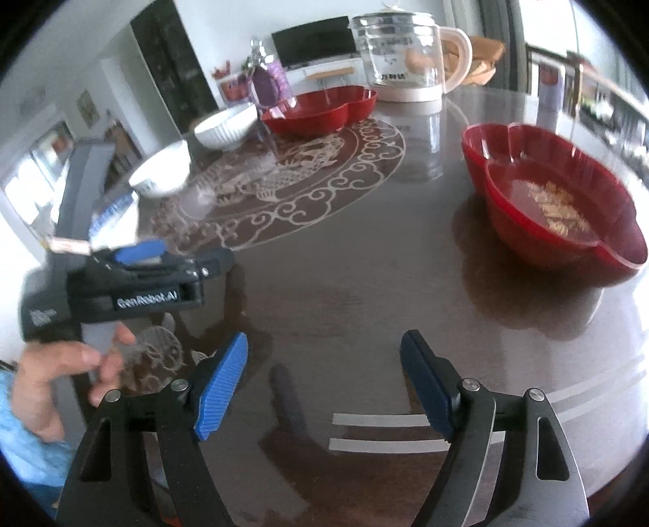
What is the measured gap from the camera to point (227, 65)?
2148 mm

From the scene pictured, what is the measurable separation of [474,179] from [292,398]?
194 mm

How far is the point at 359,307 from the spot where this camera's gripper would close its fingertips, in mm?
29

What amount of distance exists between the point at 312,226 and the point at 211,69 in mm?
3390

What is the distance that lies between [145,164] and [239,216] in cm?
27.5

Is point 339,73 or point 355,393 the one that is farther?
point 339,73

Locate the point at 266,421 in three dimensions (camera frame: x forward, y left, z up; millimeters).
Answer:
(112, 29, -81)

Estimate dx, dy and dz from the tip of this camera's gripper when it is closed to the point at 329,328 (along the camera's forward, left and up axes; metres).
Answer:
(0.009, -0.004, 0.002)

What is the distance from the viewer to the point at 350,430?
10.1 cm

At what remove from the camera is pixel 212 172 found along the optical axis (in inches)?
13.09

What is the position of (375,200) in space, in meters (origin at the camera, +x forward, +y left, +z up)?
(0.198, -0.045, 0.056)

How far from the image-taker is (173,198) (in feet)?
1.042

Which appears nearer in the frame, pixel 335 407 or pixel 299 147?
pixel 335 407

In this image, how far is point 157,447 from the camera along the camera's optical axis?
10.6 centimetres

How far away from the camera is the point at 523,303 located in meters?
0.113

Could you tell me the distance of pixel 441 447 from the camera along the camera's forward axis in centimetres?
8.4

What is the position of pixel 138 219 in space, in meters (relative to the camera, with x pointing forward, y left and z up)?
(0.323, 0.296, 0.080)

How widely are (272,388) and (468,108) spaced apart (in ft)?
1.555

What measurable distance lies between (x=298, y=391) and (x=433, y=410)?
72 mm

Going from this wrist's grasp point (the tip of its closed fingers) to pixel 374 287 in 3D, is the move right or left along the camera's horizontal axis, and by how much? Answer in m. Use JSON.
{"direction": "right", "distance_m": 0.031}

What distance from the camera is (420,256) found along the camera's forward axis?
0.153 metres

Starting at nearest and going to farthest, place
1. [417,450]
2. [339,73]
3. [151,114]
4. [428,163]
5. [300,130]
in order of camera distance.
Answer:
[417,450], [428,163], [300,130], [339,73], [151,114]

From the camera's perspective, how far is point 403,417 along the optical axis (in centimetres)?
9.9

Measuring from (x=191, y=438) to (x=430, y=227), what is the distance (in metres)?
0.180

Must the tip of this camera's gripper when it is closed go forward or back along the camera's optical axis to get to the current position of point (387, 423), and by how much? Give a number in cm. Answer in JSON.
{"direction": "back", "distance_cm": 3.0}

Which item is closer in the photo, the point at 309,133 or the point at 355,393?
the point at 355,393

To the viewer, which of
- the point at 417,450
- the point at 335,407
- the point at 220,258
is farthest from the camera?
the point at 220,258
